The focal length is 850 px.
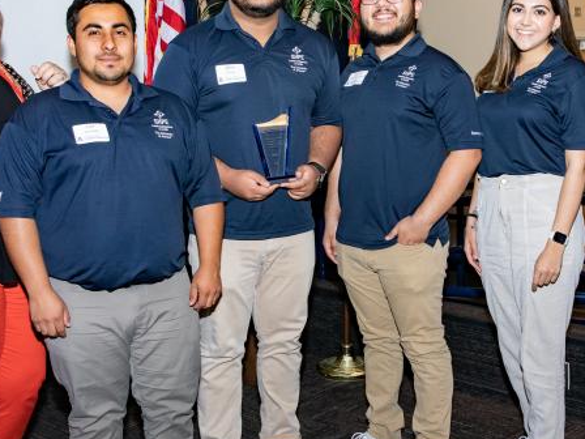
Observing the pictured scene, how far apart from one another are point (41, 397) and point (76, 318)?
182cm

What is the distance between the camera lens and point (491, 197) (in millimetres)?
2653

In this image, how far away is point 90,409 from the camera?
2309mm

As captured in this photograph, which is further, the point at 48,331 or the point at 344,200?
the point at 344,200

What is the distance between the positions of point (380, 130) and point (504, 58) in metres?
0.45

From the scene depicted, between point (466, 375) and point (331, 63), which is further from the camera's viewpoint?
point (466, 375)

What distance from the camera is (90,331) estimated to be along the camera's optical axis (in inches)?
89.0

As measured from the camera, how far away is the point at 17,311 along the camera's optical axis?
2.44 meters

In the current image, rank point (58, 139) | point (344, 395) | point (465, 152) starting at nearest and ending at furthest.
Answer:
point (58, 139) → point (465, 152) → point (344, 395)

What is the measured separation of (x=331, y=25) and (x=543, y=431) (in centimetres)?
248

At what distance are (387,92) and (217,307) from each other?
0.87 m

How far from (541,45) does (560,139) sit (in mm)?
298

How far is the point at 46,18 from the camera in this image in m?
3.76

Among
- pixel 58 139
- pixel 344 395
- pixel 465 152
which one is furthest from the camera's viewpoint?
pixel 344 395

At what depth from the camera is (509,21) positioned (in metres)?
2.57

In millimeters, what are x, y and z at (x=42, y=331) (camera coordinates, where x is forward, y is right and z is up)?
(2234, -654, -292)

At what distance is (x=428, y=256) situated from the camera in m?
2.74

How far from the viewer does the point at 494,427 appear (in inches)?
135

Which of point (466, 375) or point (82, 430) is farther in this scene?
point (466, 375)

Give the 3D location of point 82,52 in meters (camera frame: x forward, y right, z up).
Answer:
(2.24, -0.55, 0.44)

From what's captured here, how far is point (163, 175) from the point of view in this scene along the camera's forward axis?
89.9 inches

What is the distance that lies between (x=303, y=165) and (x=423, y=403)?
2.96ft

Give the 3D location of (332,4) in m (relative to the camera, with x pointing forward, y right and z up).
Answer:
(4.27, 0.20, 1.08)
